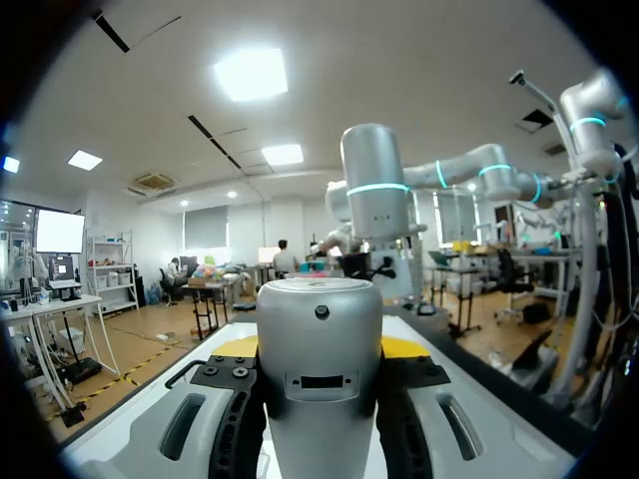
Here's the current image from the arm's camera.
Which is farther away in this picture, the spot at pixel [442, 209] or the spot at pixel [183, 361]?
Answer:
The spot at pixel [442, 209].
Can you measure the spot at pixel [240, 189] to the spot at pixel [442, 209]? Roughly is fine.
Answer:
4.6 meters.
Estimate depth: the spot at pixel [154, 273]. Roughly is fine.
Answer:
3.9 meters.
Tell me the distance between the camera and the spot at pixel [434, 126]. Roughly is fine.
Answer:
2.3 meters.
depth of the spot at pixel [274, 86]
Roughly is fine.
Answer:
1.6 meters.
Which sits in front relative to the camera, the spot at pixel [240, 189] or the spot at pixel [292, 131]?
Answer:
The spot at pixel [292, 131].
